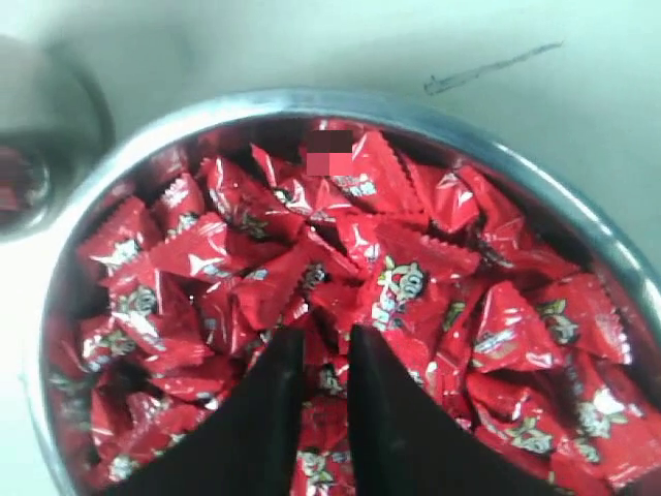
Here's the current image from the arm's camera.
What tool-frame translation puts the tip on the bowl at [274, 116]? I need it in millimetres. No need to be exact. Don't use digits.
Fifteen millimetres left, fifty millimetres up and forty-eight millimetres forward.
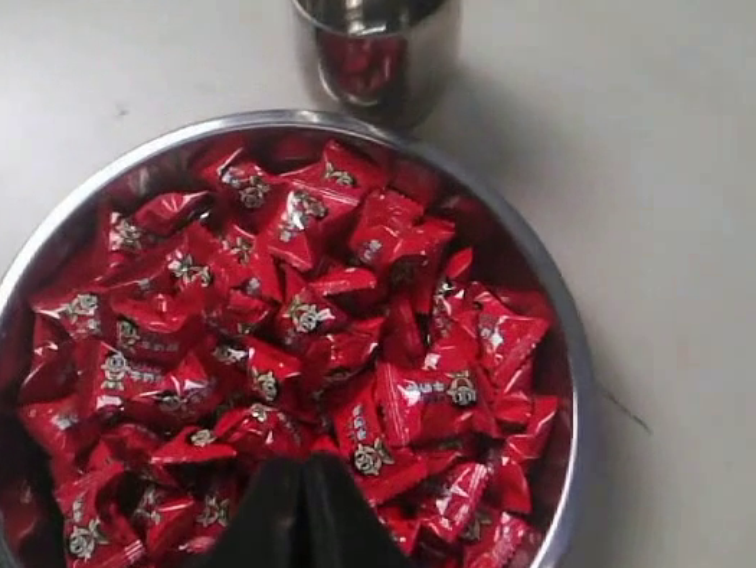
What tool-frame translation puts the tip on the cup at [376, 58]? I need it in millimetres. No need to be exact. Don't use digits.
Twenty-nine millimetres right, sixty-nine millimetres up and one hundred eighty-six millimetres forward.
